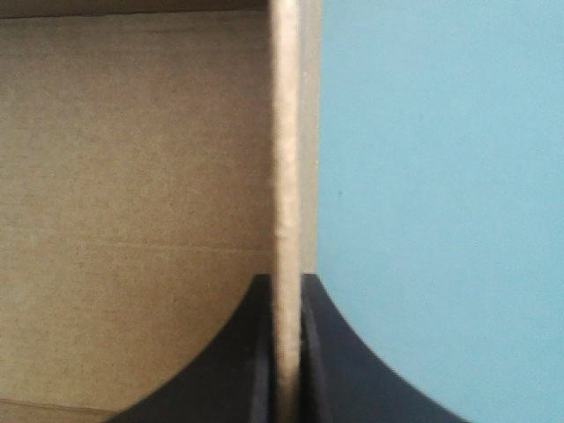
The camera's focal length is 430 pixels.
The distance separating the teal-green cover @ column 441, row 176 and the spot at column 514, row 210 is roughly 5.7 cm.
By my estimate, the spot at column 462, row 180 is 32.4 cm from the camera.
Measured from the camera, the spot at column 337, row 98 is 33.1 cm away.
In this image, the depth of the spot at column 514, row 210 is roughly 32.2 cm.
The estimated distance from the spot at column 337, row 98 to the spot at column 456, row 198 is 11.5 cm.
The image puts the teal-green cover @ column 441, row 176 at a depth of 32.4 cm.
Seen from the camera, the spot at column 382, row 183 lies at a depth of 32.1 cm.
